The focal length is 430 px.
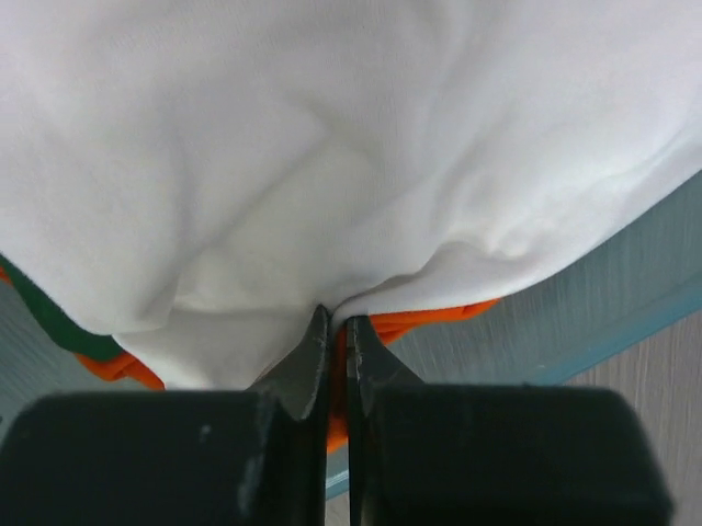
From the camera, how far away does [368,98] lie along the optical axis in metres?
0.117

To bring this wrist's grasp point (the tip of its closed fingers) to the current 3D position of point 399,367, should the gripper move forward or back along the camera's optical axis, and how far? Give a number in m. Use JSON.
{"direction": "back", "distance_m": 0.056}

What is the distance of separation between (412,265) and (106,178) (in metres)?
0.094

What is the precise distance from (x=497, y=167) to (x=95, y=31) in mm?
117

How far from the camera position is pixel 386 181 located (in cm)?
13.0

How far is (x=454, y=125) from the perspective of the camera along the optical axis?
0.424ft

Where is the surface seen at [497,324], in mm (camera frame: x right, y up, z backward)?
(84, -35, -250)

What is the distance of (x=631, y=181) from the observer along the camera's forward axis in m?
0.160

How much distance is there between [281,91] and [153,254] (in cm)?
5.8

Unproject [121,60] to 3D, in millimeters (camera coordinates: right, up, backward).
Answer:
(-56, 50, -104)

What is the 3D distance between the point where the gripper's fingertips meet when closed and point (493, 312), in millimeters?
127

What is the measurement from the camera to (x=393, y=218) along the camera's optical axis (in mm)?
136

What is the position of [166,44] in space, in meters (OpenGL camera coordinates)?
(-0.045, 0.054, -0.104)

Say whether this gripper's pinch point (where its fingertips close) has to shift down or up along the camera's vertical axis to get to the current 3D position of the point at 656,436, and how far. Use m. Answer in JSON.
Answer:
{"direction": "down", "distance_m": 0.130}

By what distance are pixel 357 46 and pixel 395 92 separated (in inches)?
0.61

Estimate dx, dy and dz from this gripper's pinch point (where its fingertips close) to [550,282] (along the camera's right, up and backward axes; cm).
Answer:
(11.7, 0.9, -9.6)

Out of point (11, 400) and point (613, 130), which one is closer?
point (613, 130)

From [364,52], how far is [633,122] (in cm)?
9.9

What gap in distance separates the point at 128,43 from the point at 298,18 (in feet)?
0.136

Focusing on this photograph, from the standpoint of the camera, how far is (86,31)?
0.326 ft

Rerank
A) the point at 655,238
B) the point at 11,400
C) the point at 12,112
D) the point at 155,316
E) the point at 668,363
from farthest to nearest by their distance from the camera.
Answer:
the point at 668,363 → the point at 655,238 → the point at 11,400 → the point at 155,316 → the point at 12,112

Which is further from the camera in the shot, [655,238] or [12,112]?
[655,238]

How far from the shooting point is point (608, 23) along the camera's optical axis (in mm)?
126

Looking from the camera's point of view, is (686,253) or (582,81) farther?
(686,253)

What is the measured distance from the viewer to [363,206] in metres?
0.133

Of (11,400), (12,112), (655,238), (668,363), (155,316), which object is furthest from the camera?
(668,363)

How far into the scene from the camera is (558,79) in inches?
5.19
